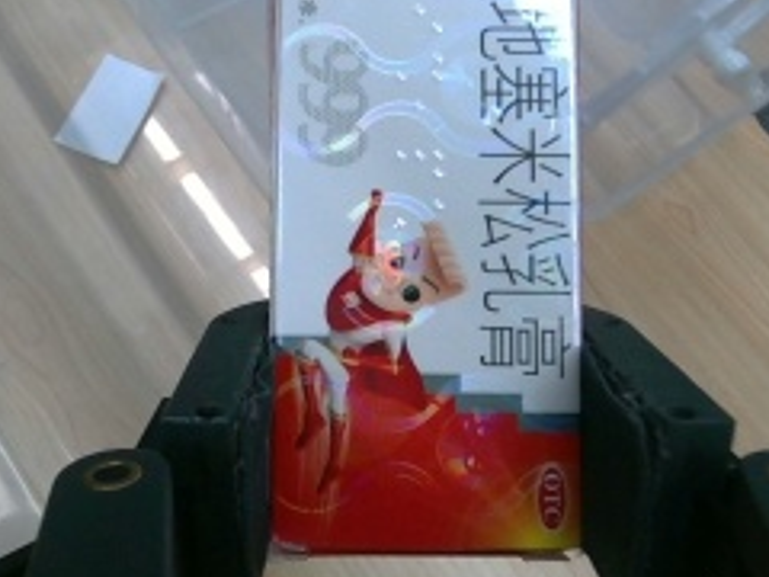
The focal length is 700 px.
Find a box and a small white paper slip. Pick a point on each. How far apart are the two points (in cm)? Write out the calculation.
Box: pixel (424, 158), depth ≈ 9.4 cm
Small white paper slip: pixel (100, 126), depth ≈ 31.8 cm
Gap in the image plane ≈ 14.0 cm
Depth gap = 31.8 − 9.4 = 22.4 cm
Straight-line distance = √(gap in the image plane² + depth gap²) = √(14.0² + 22.4²) = 26.4 cm
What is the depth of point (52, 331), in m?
0.290
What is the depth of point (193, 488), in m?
0.074
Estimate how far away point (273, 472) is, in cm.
9.1
